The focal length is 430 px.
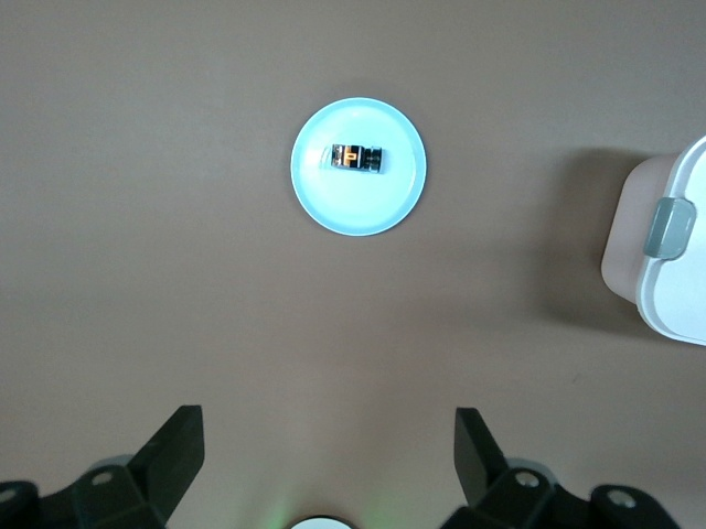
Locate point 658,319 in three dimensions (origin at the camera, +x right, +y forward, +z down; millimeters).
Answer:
(334, 470, 55)

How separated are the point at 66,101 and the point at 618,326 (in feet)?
2.83

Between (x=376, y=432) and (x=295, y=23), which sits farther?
(x=376, y=432)

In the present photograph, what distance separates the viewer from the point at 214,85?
1.927ft

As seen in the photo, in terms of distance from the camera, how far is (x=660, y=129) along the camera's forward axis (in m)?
0.58

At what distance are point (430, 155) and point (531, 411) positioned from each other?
0.42 metres

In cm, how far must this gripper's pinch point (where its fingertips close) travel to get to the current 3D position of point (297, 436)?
56.5

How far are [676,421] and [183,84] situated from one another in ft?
2.91

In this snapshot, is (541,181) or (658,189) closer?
(658,189)

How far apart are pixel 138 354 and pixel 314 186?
38.3 centimetres

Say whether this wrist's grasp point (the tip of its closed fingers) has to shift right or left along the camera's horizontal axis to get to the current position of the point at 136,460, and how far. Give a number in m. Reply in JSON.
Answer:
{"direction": "left", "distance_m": 0.050}

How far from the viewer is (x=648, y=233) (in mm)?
463

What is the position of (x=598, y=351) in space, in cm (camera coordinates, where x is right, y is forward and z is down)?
(36.4, 63.9, 12.3)

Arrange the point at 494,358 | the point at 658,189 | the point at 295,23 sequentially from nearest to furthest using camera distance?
the point at 658,189
the point at 295,23
the point at 494,358

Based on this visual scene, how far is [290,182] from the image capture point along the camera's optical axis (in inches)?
23.98

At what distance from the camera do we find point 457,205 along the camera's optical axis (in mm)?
607

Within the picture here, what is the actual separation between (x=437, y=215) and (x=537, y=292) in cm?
18.8

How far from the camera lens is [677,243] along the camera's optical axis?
45.0 centimetres

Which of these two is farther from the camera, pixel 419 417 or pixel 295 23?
pixel 419 417

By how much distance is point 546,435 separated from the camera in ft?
2.19

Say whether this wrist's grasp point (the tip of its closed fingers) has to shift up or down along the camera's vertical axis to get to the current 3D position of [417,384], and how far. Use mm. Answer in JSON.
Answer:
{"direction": "down", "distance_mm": 115}

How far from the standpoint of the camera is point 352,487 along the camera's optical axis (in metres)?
0.70

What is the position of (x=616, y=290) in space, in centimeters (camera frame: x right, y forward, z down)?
(35.1, 57.4, 2.9)

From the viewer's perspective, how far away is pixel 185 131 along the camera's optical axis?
600mm

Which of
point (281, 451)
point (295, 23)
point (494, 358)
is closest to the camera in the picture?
point (295, 23)

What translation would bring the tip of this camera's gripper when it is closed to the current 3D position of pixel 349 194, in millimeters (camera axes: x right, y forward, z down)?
(0, 437, -167)

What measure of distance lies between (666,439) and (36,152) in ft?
3.42
